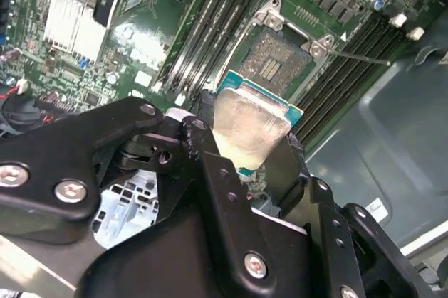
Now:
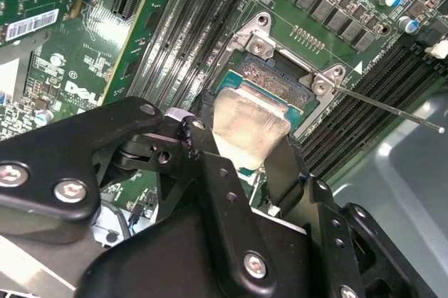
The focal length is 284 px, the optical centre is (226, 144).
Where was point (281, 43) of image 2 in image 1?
[288, 18]
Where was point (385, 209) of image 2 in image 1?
[365, 139]
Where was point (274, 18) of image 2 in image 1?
[283, 1]
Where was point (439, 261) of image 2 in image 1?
[396, 162]
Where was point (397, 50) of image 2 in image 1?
[369, 23]
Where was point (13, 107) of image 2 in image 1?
[91, 70]
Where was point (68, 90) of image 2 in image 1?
[132, 57]
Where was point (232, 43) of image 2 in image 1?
[254, 19]
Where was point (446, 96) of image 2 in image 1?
[408, 57]
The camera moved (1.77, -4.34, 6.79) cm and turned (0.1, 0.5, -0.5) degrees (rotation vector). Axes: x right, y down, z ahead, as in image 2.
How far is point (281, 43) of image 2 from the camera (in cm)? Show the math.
In image 1: (288, 18)
Lens distortion: small
With the camera's turn undone = (288, 18) rotated by (-0.1, -0.5, 0.5) degrees = (286, 19)
Disparity in y = 19 - 43 = -24 px
Pixels from centre = 19 - 144 = -125 px
Depth = (focal length × move down - pixels from centre × move ahead) / disparity = (284 × (-4.34) - (-125) × 6.79) / (-24) = (-1232.56 - (-848.75)) / (-24) = -383.81 / (-24) = 16.0 cm
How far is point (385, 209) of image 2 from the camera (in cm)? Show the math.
In image 1: (365, 139)
Lens distortion: small
With the camera's turn undone = (365, 139) rotated by (-0.1, -0.5, 0.5) degrees = (362, 141)
Disparity in y = 141 - 209 = -68 px
Pixels from centre = 141 - 144 = -3 px
Depth = (focal length × move down - pixels from centre × move ahead) / disparity = (284 × (-4.34) - (-3) × 6.79) / (-68) = (-1232.56 - (-20.37)) / (-68) = -1212.19 / (-68) = 17.8 cm
